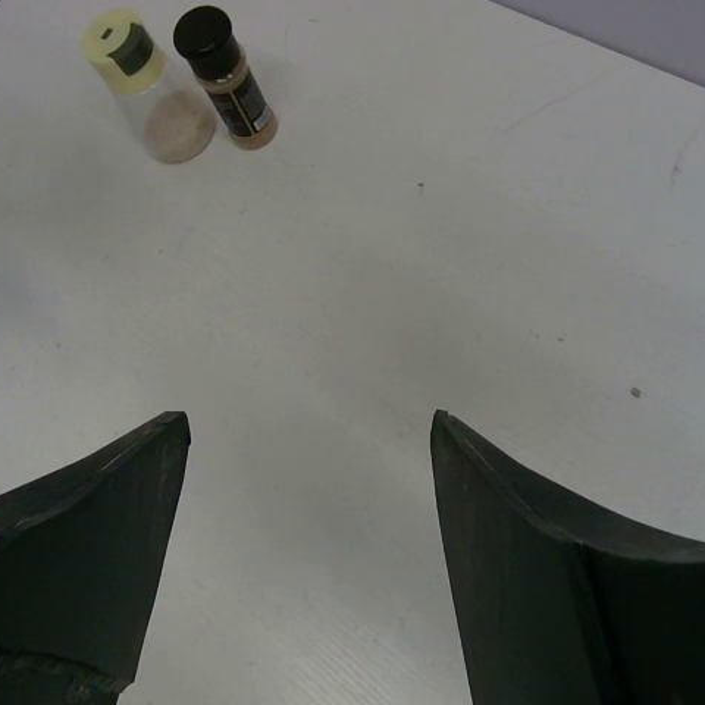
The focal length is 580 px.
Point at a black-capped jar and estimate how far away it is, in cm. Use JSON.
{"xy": [203, 35], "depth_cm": 37.7}
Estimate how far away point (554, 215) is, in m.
0.402
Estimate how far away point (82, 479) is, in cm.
9.8
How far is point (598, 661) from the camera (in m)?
0.062
